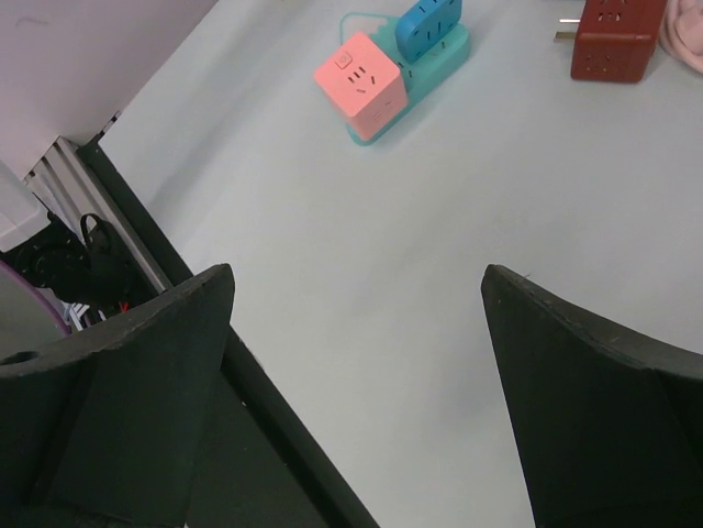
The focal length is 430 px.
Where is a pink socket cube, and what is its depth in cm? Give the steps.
Position in the image: (359, 79)
Endpoints: (334, 53), (393, 117)
Size in pixels = sqrt((393 - 334)^2 + (117 - 53)^2) = 87 px
Physical size: about 8.1 cm
Distance from the camera = focal length * physical size / size in pixels = 430 * 8.1 / 87 = 40.0 cm
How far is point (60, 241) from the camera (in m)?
0.420
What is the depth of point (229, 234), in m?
0.528
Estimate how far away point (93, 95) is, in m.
0.634
